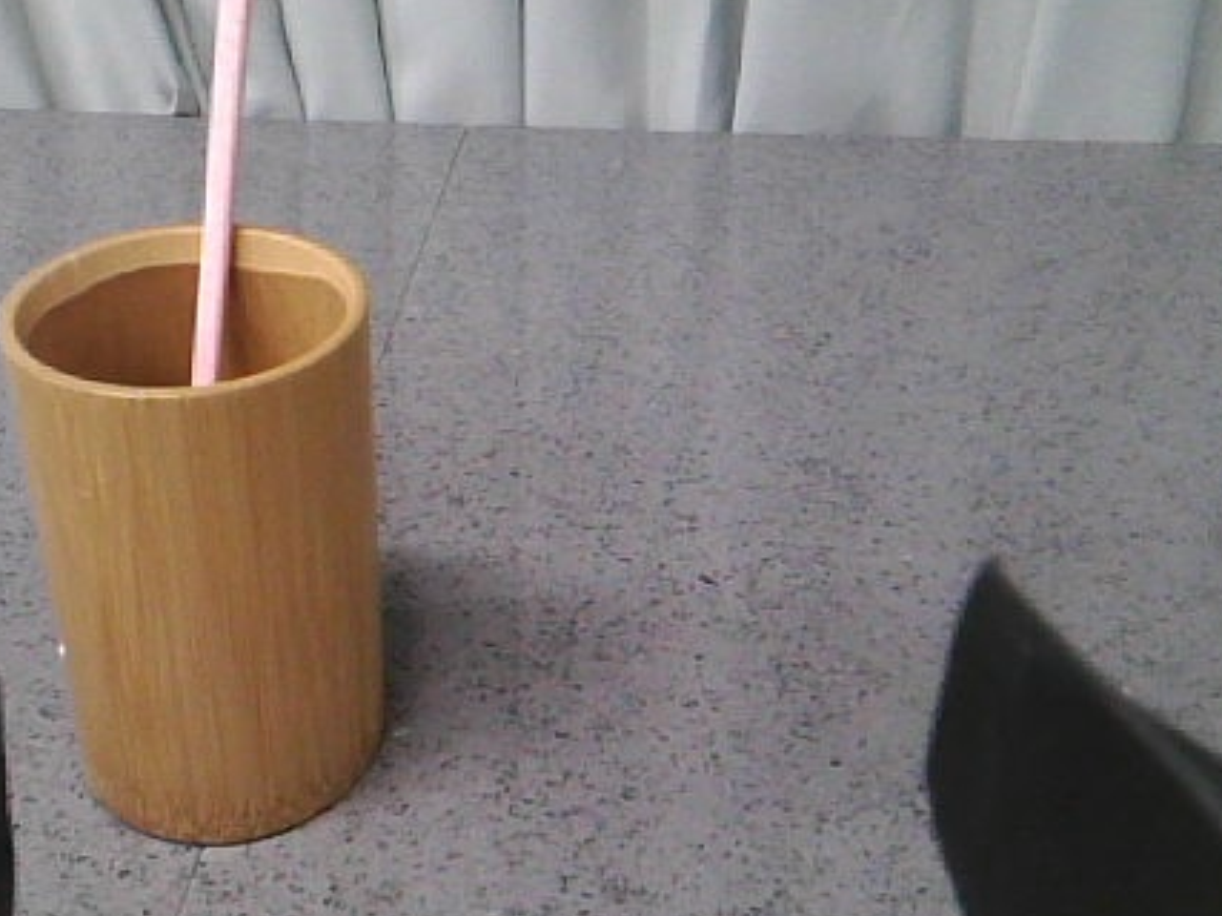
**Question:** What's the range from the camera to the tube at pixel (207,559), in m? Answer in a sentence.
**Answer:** The tube at pixel (207,559) is at a depth of 0.300 metres.

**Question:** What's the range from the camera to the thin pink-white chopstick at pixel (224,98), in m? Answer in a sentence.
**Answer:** The thin pink-white chopstick at pixel (224,98) is at a depth of 0.324 metres.

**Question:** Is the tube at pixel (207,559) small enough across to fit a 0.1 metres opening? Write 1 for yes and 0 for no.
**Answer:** 1

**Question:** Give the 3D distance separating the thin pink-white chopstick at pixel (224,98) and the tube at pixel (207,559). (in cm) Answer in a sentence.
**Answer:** The segment joining the thin pink-white chopstick at pixel (224,98) and the tube at pixel (207,559) has a length of 10.5 centimetres.

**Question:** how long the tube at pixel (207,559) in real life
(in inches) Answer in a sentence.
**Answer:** The estimated length of the tube at pixel (207,559) is 5.9 inches.

